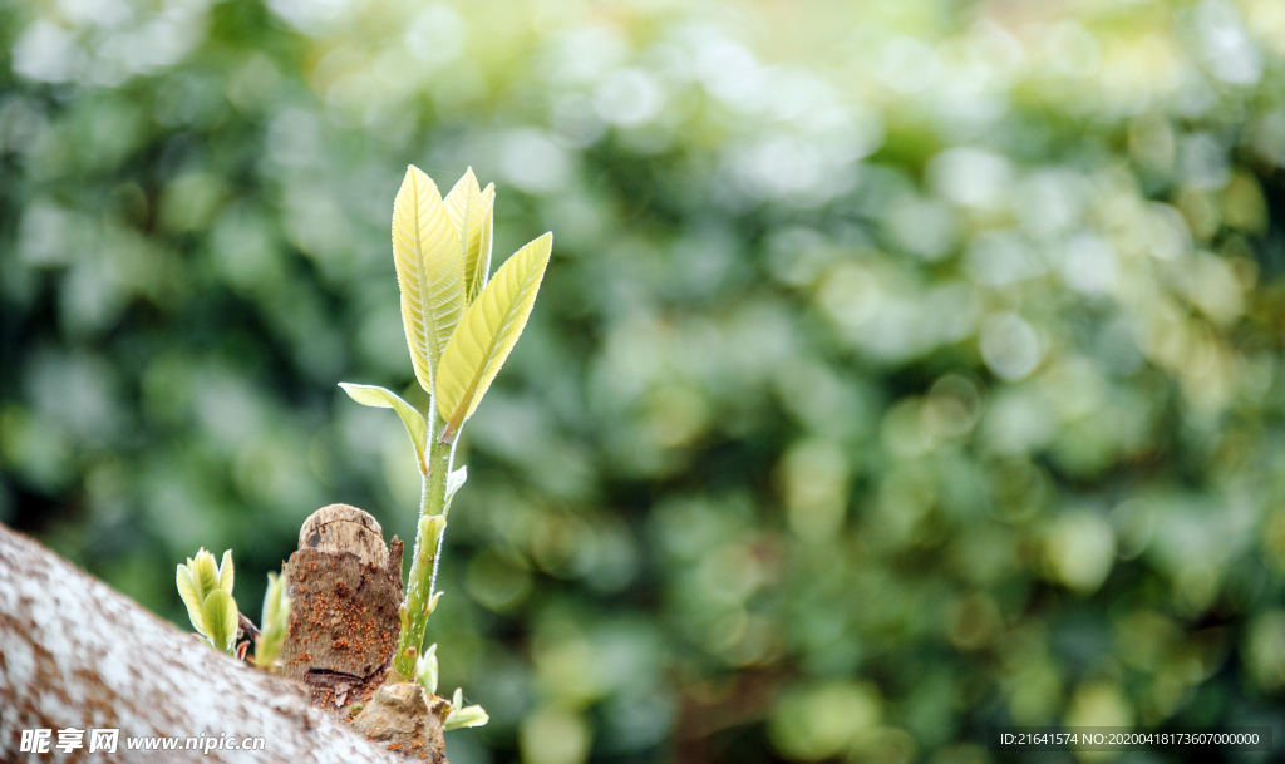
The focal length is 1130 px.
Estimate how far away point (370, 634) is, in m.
0.301
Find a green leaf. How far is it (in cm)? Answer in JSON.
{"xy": [427, 272], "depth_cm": 29.0}
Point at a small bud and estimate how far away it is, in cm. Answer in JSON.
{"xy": [272, 622], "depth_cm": 25.1}
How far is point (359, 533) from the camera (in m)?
0.301
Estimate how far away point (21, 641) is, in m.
0.227
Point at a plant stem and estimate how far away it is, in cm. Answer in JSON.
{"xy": [424, 557], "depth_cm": 28.3}
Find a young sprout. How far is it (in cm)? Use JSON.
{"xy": [447, 350], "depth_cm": 28.3}
